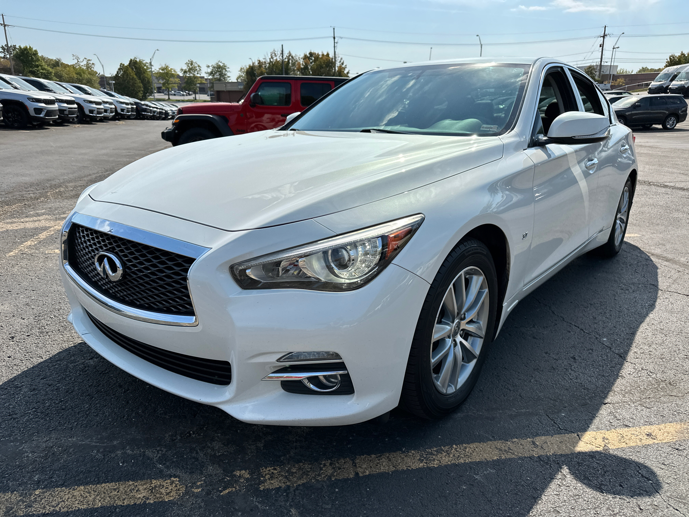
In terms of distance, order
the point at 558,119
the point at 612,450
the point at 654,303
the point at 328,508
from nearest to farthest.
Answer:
1. the point at 328,508
2. the point at 612,450
3. the point at 558,119
4. the point at 654,303

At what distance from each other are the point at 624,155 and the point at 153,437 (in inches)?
165

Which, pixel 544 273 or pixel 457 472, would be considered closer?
pixel 457 472

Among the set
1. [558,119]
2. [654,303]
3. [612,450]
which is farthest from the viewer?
[654,303]

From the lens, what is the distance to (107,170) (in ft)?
31.5

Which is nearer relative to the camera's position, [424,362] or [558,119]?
[424,362]

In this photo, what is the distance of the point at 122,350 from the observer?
2.22 meters

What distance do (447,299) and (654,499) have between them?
1.07m

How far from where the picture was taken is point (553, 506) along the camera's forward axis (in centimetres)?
188

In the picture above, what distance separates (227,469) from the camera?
6.68ft

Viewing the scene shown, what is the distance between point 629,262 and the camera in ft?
15.6

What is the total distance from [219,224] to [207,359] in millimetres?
506

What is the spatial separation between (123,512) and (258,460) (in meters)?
0.52

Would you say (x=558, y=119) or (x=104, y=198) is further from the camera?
(x=558, y=119)

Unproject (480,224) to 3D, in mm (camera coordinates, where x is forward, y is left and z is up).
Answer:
(2244, -601, 149)

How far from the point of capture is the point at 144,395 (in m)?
2.49

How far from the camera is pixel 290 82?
34.9 feet

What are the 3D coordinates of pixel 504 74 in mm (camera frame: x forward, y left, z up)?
(3215, -1010, 1160)

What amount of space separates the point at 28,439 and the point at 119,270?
867 millimetres

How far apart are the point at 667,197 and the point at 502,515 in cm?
767

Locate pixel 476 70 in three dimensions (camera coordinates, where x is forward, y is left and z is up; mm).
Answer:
(3324, -865, 1230)

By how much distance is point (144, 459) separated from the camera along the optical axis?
6.79 ft

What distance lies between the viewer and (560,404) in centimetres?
254
